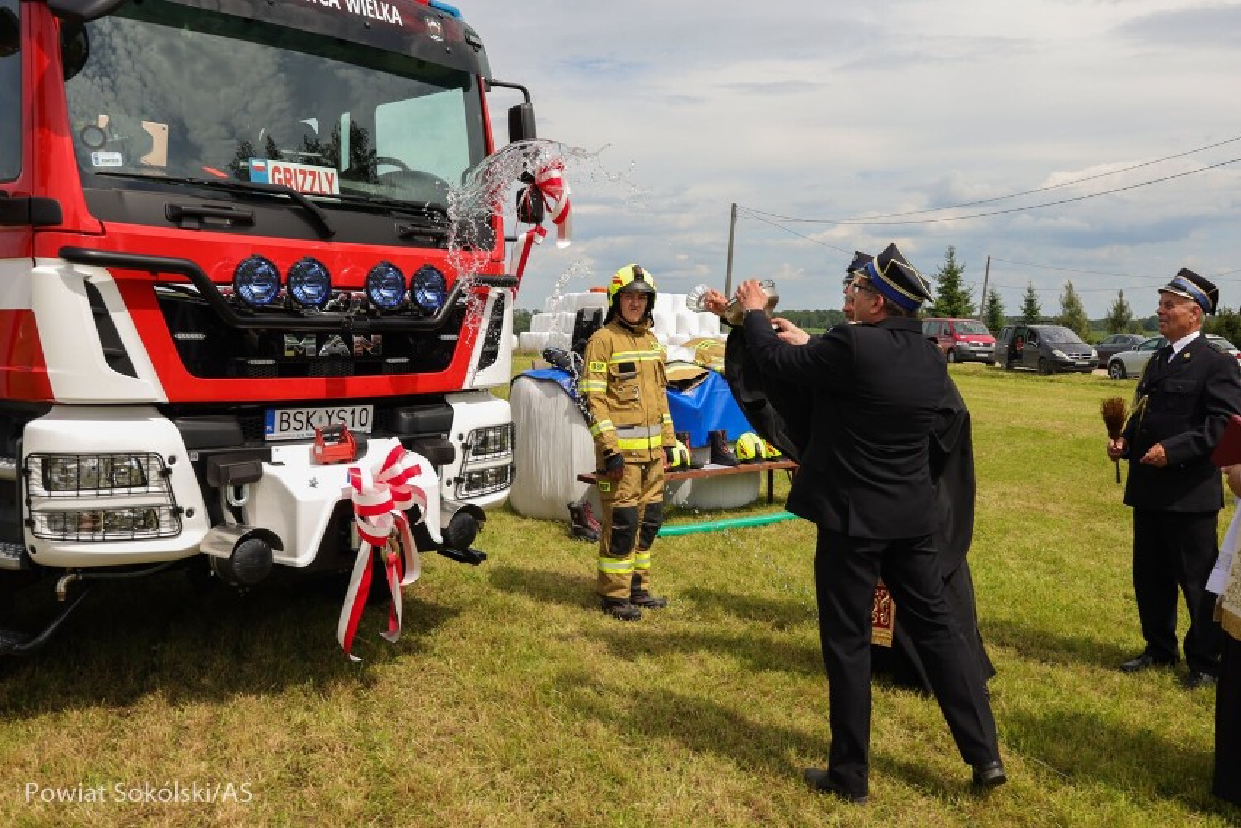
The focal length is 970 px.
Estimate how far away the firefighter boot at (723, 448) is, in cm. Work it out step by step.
Edge pixels: (724, 430), (724, 466)
Physical size ≈ 31.4 cm
Apparent size = 466 − 430 = 36 px
Depth = focal length × physical size ÷ apparent size = 970 × 31.4 ÷ 36 = 846.1 cm
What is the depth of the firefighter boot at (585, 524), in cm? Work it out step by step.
Edge pixels: (586, 500), (586, 541)
Physical size ≈ 32.0 cm
Apparent size = 541 − 500 = 41 px
Depth = focal length × physical size ÷ apparent size = 970 × 32.0 ÷ 41 = 757.1 cm
